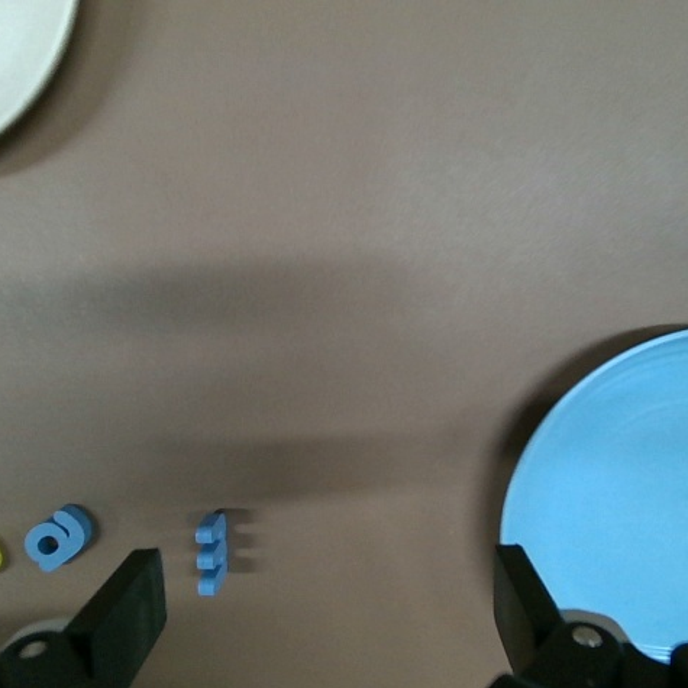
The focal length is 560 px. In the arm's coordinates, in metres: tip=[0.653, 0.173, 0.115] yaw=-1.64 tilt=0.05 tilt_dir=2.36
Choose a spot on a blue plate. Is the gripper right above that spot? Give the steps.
Blue plate: at (682, 494)
Spot straight below the gripper: (350, 432)
Gap right in the picture ≈ 0.168 m
Gap up in the picture ≈ -0.033 m
Picture right, in the arm's axes = (cos(yaw), sin(yaw)) = (cos(-1.64), sin(-1.64)) = (-0.069, -0.998)
Picture up, in the arm's axes = (-sin(yaw), cos(yaw)) = (0.998, -0.069)
Move = gap right × picture right + gap up × picture up = 0.168 × (-0.069, -0.998) + (-0.033) × (0.998, -0.069) = (-0.045, -0.165) m
Target = tip + move = (0.653, 0.173) + (-0.045, -0.165) = (0.608, 0.008) m
Length of the move = √((-0.045)² + (-0.165)²) = 0.171 m
Lined up (within 0.02 m)? 0.171 ≥ 0.02, so no
